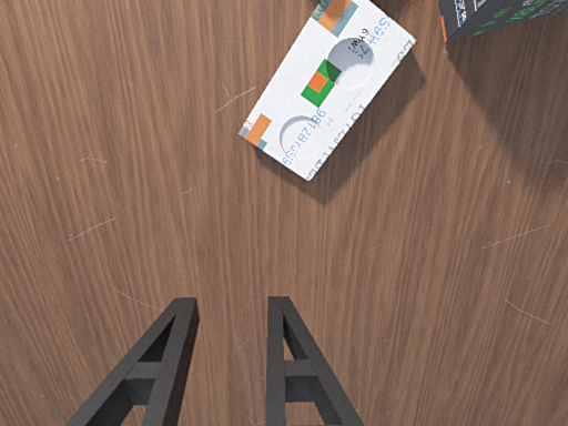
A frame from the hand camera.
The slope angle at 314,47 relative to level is 0°.
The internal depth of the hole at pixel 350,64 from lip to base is 1.4 cm.
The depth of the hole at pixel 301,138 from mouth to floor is 0.3 cm.
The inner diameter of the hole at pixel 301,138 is 3.2 cm.
